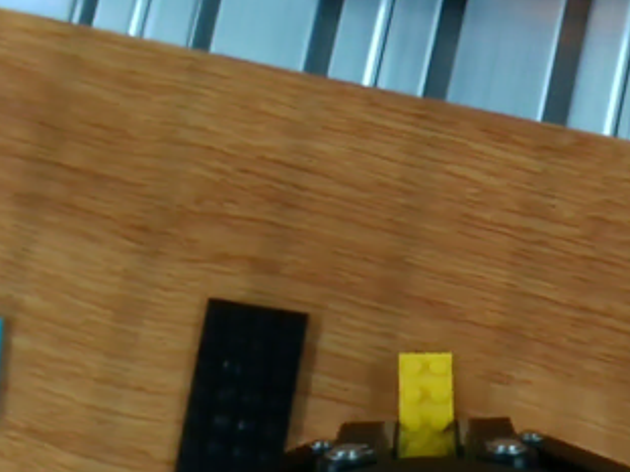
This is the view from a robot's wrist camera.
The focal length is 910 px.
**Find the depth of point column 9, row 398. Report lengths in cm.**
30.7cm

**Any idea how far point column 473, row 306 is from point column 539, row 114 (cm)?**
6.5cm

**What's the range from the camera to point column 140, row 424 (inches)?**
11.8in

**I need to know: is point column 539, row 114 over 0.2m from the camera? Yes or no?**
yes

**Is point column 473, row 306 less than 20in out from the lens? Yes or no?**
yes

